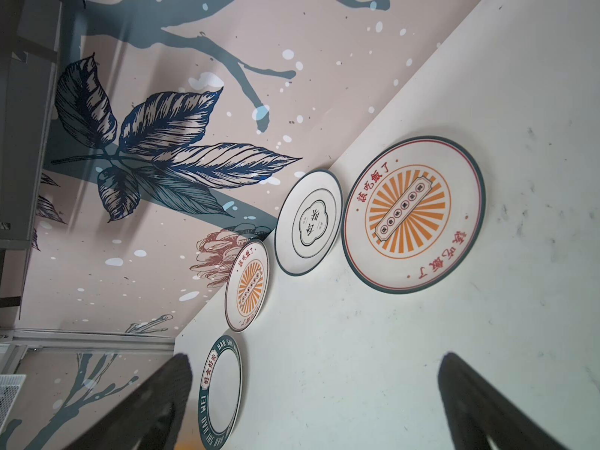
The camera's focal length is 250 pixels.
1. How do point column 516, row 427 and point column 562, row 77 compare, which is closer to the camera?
point column 516, row 427
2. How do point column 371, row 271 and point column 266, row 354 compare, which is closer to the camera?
point column 371, row 271
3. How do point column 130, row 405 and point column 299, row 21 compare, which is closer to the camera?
point column 130, row 405
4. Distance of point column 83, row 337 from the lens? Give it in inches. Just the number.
29.8
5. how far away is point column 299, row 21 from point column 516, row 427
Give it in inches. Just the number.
15.3
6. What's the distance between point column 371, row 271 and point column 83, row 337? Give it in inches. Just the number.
34.1
